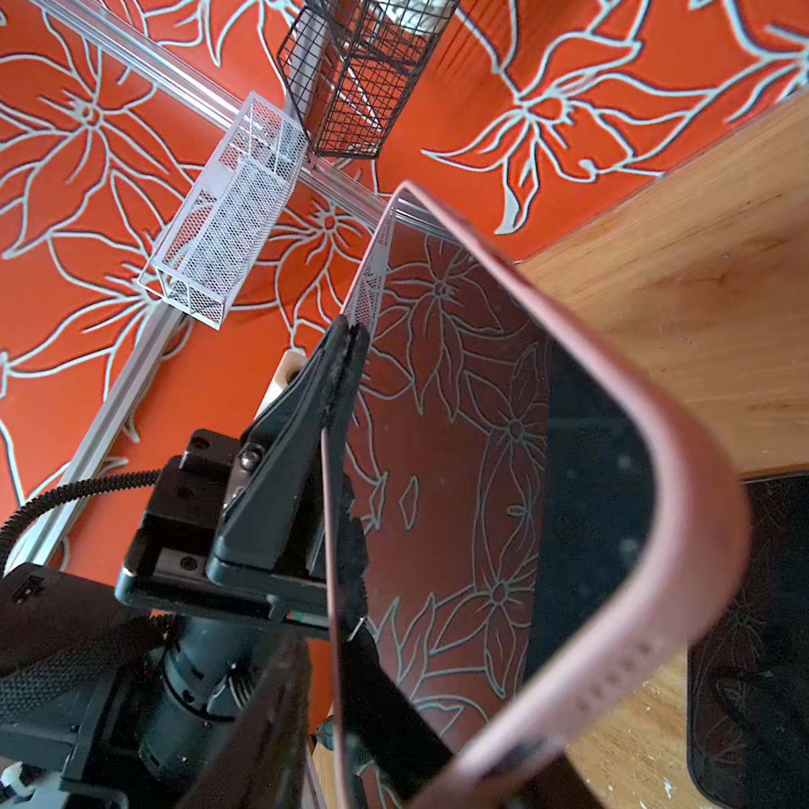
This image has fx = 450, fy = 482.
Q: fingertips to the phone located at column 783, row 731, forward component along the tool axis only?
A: 5.8 cm forward.
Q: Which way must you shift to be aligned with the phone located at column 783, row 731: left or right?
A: Should be right.
